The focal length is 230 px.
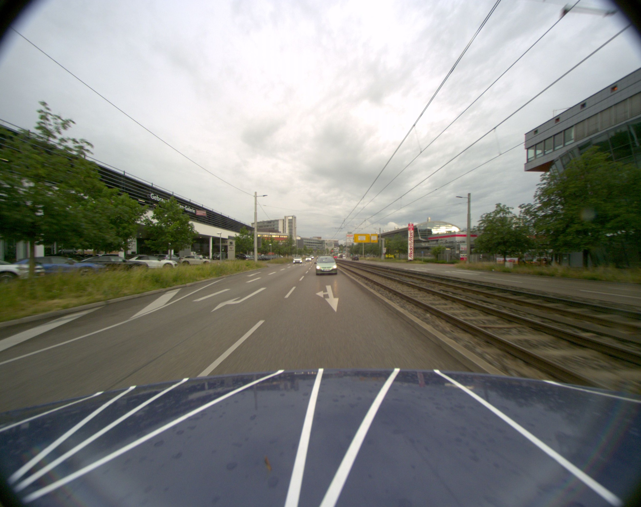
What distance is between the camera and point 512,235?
82.9 ft

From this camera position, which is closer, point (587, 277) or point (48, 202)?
point (48, 202)

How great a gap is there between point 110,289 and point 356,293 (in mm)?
10580

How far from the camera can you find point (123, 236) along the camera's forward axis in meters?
18.7

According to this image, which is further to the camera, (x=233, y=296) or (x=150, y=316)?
(x=233, y=296)

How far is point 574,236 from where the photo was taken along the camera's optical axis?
18093 millimetres

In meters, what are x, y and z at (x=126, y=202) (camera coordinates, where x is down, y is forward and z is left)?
(-4.46, 18.78, 16.25)

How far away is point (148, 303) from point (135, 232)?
45.7 ft

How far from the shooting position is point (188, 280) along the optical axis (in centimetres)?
1423

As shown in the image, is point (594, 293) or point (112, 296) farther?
point (594, 293)

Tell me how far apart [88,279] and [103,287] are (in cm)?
291

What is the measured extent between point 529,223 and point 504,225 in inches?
286

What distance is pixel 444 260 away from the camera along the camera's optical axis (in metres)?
55.4

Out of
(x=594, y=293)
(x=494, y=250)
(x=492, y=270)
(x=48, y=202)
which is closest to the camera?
(x=48, y=202)

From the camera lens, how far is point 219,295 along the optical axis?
33.5 feet

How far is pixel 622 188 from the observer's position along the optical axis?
55.6 feet

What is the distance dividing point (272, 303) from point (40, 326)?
6.26m

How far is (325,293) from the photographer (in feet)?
32.0

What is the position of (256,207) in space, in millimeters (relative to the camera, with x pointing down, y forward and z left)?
(-7307, 34066, 9881)

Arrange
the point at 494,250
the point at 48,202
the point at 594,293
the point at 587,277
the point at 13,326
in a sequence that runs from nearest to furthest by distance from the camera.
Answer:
the point at 13,326
the point at 48,202
the point at 594,293
the point at 587,277
the point at 494,250

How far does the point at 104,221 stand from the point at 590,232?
3133 cm

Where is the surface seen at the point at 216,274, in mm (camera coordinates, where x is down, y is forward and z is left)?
(1498, 18389, 8645)

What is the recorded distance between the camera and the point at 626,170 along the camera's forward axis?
1693cm
